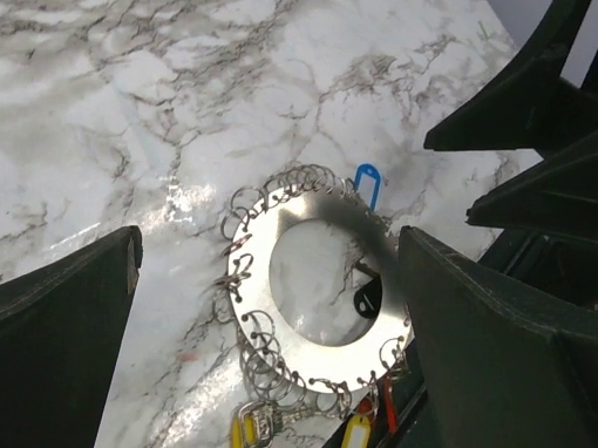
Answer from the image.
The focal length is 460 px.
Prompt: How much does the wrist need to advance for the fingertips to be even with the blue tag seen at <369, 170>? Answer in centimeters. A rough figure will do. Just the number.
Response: 17

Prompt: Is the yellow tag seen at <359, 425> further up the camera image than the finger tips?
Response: no

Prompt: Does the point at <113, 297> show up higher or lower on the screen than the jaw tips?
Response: lower

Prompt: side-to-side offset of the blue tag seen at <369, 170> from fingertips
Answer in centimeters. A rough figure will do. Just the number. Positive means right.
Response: 8

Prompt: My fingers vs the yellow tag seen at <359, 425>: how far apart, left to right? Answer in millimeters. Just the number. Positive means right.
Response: 53

